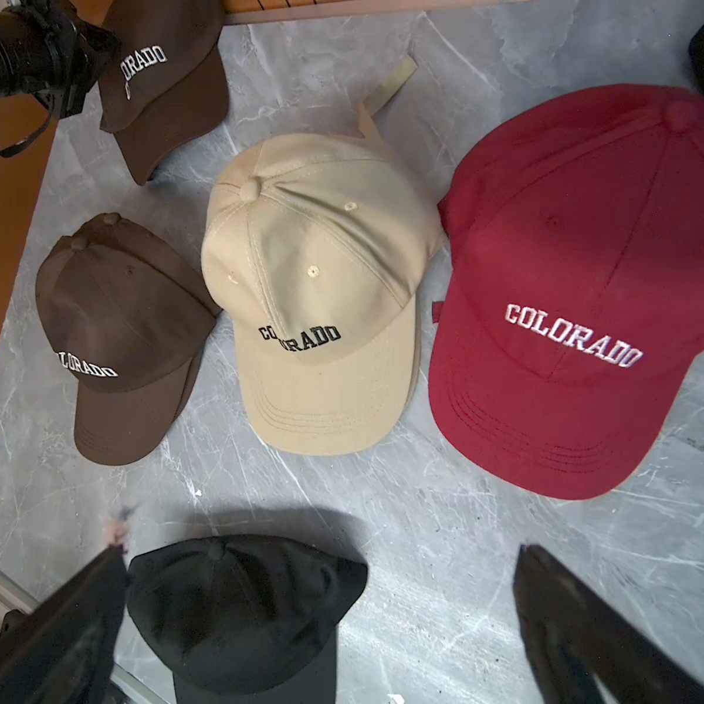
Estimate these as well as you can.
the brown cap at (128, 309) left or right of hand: left
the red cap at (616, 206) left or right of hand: right
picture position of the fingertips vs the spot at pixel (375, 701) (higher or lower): higher
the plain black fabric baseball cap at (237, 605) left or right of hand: left
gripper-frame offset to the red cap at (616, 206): right 0.155 m, up 0.055 m and forward 0.155 m
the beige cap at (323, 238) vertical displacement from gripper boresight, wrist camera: up 0.025 m
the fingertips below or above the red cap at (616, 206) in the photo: below
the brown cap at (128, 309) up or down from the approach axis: down
